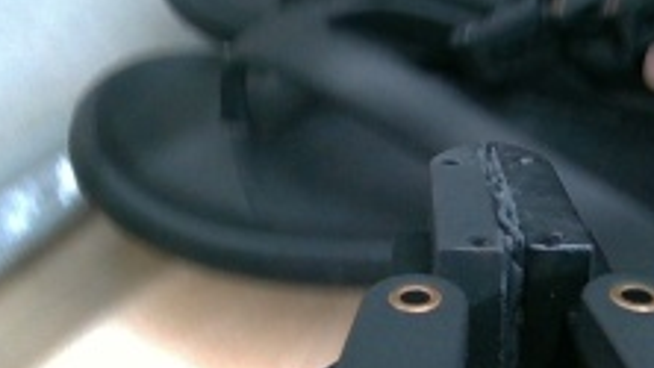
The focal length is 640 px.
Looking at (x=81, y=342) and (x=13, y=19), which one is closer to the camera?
(x=81, y=342)

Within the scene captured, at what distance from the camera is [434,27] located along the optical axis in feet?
0.83

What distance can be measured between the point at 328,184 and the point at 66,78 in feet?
0.49

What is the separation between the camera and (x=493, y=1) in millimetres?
256

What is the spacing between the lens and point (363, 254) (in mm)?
213

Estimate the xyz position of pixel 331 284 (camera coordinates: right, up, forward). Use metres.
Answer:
(0.002, -0.033, 0.215)

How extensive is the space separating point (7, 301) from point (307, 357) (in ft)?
0.38

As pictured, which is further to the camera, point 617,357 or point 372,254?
point 372,254

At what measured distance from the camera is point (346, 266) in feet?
0.70

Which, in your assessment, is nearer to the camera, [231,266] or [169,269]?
[231,266]

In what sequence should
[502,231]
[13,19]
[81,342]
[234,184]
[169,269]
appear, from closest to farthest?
[502,231], [234,184], [81,342], [169,269], [13,19]

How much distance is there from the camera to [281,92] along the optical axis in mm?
254

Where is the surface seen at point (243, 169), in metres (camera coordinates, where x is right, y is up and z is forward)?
(-0.029, 0.005, 0.238)

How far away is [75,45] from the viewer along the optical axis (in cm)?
32.5

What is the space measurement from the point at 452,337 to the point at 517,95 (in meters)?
0.21

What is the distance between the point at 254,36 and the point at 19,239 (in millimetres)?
125

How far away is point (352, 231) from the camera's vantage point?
0.720 ft

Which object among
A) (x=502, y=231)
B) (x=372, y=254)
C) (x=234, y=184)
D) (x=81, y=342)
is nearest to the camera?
(x=502, y=231)

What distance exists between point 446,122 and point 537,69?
6.4 centimetres

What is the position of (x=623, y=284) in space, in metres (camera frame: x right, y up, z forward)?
(0.036, -0.012, 0.074)

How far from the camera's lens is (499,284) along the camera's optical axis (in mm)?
80

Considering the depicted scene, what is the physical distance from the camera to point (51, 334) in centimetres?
25.5

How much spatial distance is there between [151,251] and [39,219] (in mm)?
44
